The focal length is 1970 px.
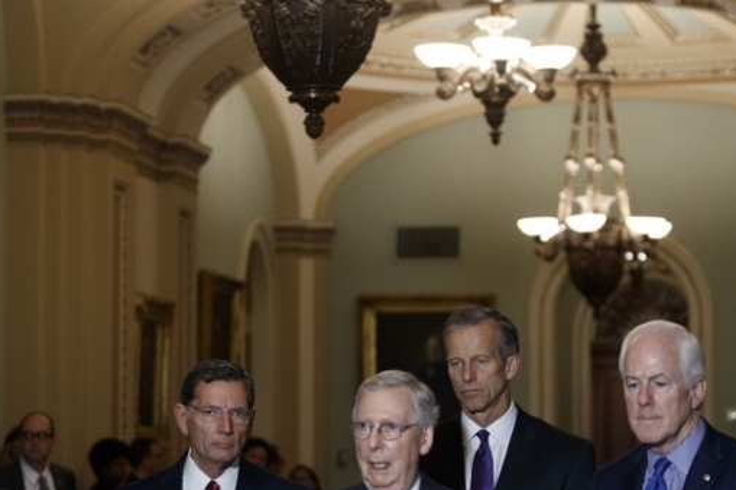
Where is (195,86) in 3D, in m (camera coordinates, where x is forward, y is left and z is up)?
(15.79, 1.38, 1.28)

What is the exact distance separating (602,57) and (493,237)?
16.7 feet

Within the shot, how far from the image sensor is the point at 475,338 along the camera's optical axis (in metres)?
5.48

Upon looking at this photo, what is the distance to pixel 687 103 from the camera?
2165 cm

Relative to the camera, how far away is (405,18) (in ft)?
54.3

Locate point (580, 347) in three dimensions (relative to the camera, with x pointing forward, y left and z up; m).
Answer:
(21.79, -2.35, -1.14)

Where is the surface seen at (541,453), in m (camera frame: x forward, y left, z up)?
(5.54, -0.49, -0.59)

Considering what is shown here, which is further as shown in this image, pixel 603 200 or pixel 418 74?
pixel 418 74

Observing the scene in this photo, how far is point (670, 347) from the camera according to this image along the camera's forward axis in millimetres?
4754

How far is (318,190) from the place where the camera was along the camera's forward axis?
21517 mm

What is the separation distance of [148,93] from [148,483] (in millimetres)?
9925

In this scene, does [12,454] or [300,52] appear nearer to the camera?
[300,52]

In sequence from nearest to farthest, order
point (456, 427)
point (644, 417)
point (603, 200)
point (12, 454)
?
point (644, 417) → point (456, 427) → point (12, 454) → point (603, 200)

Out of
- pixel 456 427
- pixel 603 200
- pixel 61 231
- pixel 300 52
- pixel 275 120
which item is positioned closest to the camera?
pixel 456 427

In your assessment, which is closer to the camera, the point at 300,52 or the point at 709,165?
the point at 300,52

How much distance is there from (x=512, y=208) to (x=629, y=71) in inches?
78.6

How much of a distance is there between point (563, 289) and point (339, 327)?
253 cm

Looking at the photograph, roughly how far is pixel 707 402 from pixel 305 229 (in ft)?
15.3

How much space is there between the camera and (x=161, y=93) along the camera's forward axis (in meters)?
15.4

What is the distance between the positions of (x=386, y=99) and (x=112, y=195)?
7667mm

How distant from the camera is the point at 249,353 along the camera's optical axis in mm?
20442

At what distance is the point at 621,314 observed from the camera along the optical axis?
21687 mm

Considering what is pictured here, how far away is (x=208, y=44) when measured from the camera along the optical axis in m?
15.5
